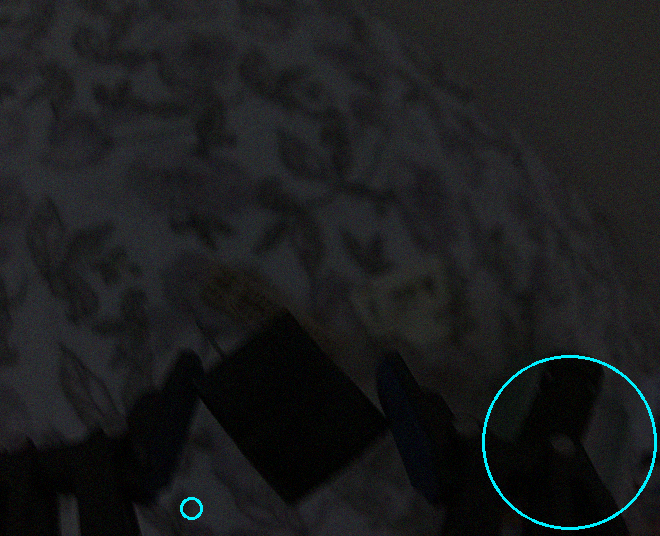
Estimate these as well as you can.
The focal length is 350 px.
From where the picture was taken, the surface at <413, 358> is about 8.6 inches away.
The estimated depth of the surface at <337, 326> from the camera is 8.1 inches.
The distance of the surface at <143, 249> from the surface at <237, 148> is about 3.5 inches.
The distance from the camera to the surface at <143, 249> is 6.9 inches.
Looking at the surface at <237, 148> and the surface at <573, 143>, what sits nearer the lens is the surface at <237, 148>.
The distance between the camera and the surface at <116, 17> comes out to 8.2 inches.
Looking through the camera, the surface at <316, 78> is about 10.1 inches away.
